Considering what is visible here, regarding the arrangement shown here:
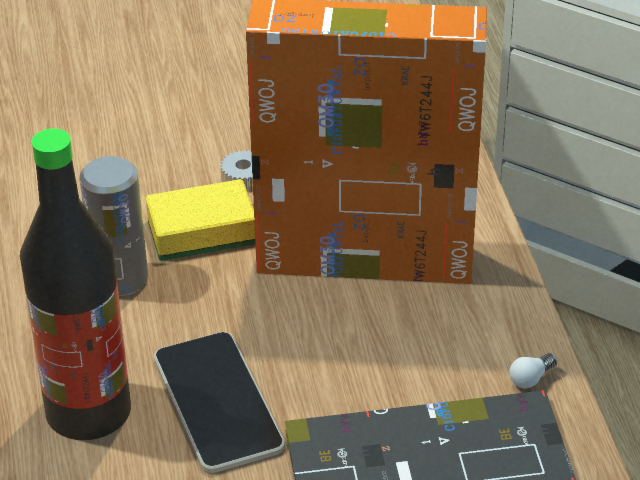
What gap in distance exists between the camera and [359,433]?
5.057 feet

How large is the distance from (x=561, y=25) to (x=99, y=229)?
1.450 m

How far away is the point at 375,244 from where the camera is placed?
5.502ft

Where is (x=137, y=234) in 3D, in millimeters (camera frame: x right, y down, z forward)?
(-169, -5, 1653)

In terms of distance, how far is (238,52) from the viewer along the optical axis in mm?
1991

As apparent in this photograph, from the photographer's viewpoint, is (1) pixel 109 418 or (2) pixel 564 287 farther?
(2) pixel 564 287

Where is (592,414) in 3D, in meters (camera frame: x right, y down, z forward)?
(0.240, 0.153, 1.571)

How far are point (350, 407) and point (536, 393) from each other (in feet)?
0.540

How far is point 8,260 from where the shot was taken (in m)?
1.733

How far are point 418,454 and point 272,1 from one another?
0.413m

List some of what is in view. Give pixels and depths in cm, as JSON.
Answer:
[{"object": "can", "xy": [118, 216], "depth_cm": 162.4}, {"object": "sponge", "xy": [201, 219], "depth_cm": 172.4}]

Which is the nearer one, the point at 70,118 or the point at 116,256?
the point at 116,256

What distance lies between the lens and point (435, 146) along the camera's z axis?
5.231 ft

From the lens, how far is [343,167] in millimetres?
1619

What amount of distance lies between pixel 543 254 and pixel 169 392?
4.938 ft

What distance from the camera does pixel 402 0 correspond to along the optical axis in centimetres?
206.6

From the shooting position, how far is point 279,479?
1.518 meters

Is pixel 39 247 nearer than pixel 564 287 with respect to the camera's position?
Yes
